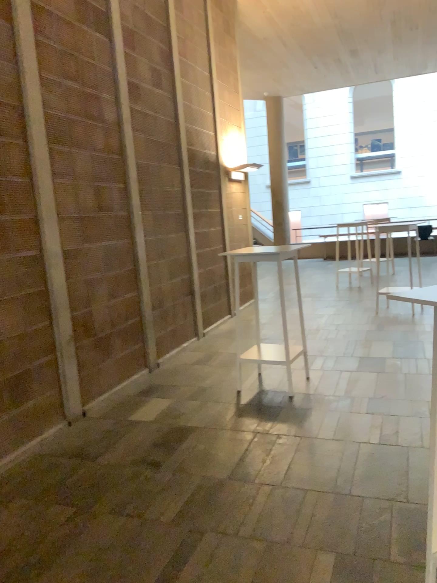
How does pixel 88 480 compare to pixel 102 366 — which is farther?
pixel 102 366

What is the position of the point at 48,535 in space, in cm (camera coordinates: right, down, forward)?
(-84, 119, 237)

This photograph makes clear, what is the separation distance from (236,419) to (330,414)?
0.67 metres

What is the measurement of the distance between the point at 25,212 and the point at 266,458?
2255mm

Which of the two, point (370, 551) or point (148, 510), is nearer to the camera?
point (370, 551)

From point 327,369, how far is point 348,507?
2.08 metres

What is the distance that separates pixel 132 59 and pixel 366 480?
14.1ft

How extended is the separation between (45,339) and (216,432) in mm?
1375

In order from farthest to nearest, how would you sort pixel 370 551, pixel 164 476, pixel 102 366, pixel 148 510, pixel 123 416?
pixel 102 366
pixel 123 416
pixel 164 476
pixel 148 510
pixel 370 551

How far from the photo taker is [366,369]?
437 centimetres

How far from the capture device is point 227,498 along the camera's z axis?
2549 millimetres

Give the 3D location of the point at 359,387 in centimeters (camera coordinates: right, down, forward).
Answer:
(114, 79, 396)

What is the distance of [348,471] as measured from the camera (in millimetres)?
2721

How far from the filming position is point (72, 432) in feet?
11.4

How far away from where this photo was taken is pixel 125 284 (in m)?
4.54

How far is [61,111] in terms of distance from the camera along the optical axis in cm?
369

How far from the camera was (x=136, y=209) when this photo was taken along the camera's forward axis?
15.4 feet

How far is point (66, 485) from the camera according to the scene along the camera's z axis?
2809mm

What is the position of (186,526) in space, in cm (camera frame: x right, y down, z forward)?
(-16, 114, 235)

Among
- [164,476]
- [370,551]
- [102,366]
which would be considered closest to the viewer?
[370,551]

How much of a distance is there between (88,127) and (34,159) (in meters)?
0.83

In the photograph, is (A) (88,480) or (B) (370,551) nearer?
(B) (370,551)

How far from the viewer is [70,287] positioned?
3.74 meters
